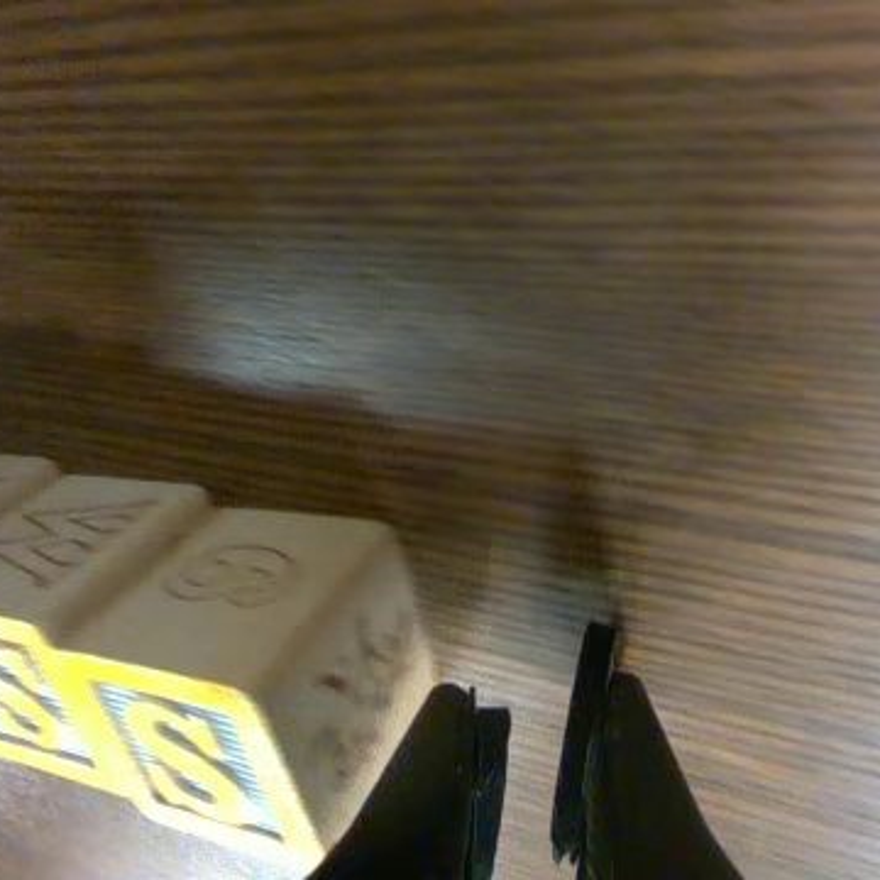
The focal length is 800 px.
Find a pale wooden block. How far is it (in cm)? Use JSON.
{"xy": [255, 658], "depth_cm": 8.5}
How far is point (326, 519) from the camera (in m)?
0.107
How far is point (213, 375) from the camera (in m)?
0.104
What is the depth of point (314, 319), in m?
0.093
